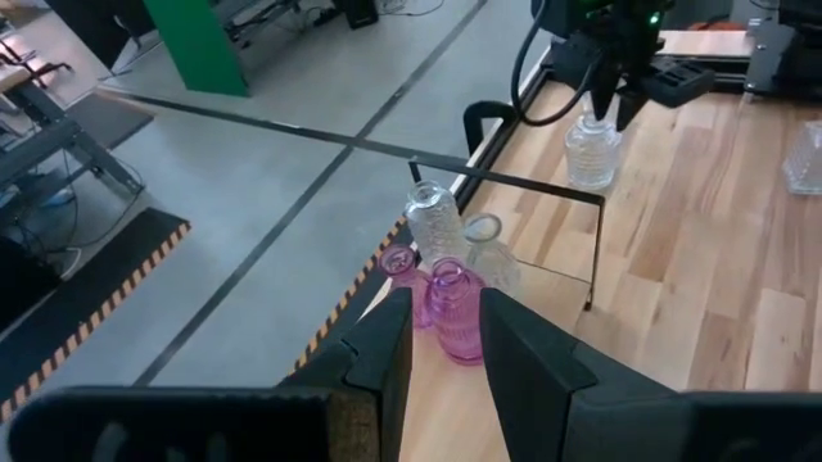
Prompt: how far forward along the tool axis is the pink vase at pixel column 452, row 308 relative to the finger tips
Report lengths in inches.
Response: 9.0 in

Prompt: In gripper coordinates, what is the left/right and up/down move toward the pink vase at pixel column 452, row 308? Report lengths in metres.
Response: right: 0.024 m and down: 0.133 m

